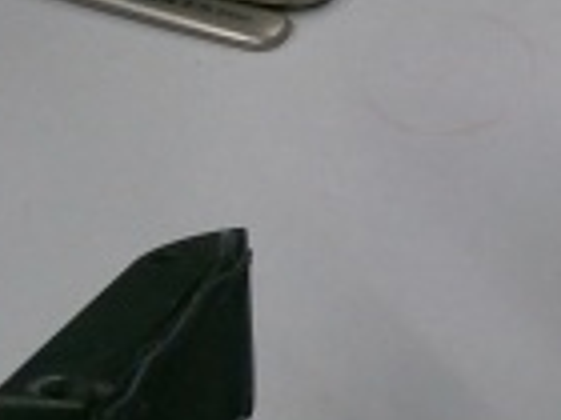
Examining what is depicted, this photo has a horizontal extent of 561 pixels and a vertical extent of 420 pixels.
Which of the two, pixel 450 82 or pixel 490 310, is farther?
pixel 450 82

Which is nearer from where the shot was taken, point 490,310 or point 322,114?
point 490,310

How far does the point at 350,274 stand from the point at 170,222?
0.041 meters

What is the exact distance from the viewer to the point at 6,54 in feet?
0.757

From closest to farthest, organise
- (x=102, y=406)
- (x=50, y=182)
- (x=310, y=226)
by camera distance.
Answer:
(x=102, y=406), (x=310, y=226), (x=50, y=182)

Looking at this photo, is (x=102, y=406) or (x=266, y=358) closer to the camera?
(x=102, y=406)

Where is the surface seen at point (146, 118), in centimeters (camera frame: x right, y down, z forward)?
(-2.8, -2.0, 20.4)

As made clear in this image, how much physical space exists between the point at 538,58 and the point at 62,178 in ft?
0.348

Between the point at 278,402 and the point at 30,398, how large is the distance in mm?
86

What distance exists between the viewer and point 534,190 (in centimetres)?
16.4

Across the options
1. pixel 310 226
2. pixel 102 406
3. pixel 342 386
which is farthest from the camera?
pixel 310 226

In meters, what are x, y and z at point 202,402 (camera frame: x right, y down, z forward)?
(-0.007, 0.018, 0.085)

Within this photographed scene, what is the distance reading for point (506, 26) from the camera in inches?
7.67

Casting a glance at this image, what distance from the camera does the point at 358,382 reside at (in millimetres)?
149

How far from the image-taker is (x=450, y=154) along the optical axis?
0.175 m

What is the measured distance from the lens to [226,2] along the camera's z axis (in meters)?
0.221

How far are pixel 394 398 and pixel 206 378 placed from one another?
6.7cm

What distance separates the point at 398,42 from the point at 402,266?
2.48 inches

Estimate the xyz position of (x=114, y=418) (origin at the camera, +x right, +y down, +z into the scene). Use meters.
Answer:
(-0.012, 0.016, 0.069)

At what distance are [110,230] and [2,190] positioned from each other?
0.030 metres

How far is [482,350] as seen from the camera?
0.481 ft

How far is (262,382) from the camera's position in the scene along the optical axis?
15.5 cm

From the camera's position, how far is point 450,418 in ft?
0.461
